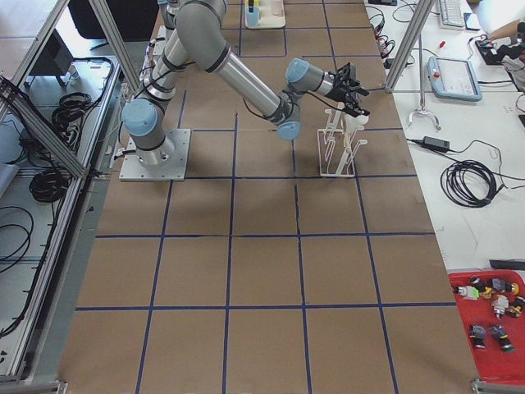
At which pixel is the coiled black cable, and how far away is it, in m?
(468, 183), 1.240 m
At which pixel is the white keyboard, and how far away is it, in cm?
(452, 17), 176.5 cm
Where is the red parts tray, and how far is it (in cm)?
(490, 302), 100.3 cm
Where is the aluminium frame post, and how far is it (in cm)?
(419, 17), 110.5 cm
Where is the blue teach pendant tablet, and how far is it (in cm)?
(454, 79), 152.3 cm
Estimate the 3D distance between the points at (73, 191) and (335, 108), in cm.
169.8
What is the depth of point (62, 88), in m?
2.359
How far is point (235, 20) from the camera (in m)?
1.699
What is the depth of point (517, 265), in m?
1.050
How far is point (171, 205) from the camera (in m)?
1.125
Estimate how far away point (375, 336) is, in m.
0.898
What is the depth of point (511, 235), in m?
1.129
